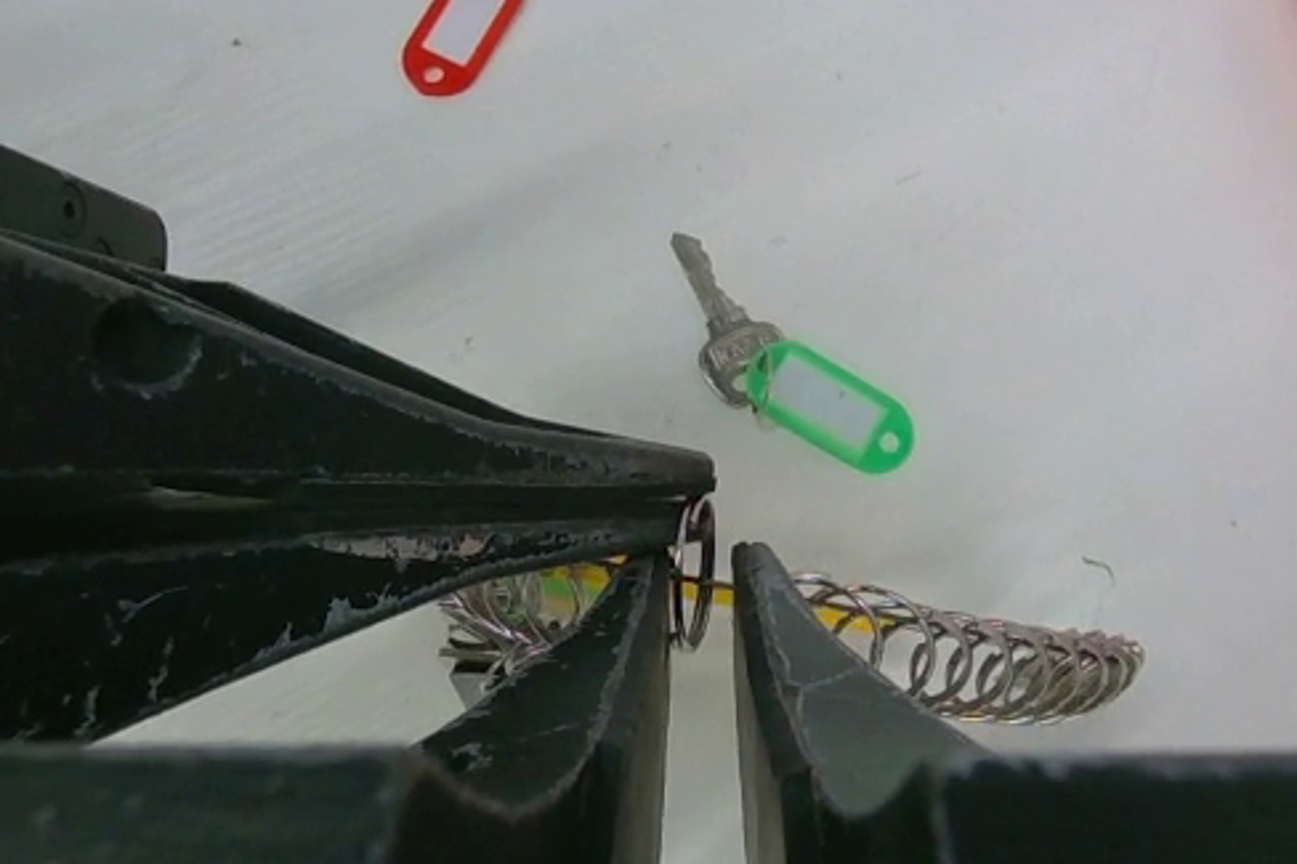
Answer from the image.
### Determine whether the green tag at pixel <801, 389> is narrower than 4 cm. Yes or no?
yes

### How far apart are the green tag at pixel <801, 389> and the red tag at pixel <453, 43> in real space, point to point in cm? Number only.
14

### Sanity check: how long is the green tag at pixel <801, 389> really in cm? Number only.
5

